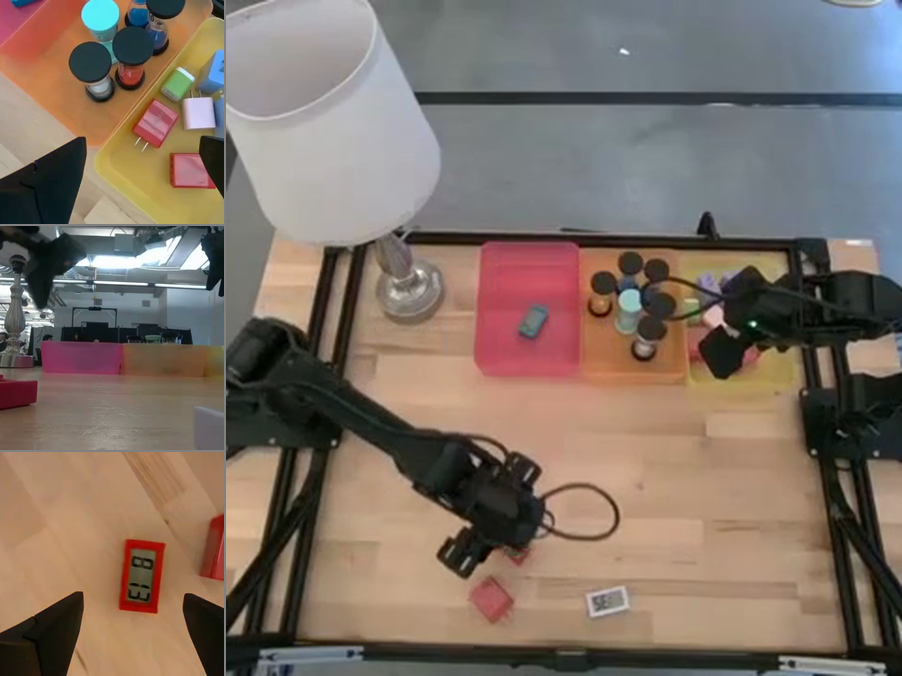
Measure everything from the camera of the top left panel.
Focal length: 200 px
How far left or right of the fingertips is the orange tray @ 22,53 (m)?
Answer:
0.162 m left
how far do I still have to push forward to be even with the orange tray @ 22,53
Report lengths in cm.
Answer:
approximately 20.6 cm
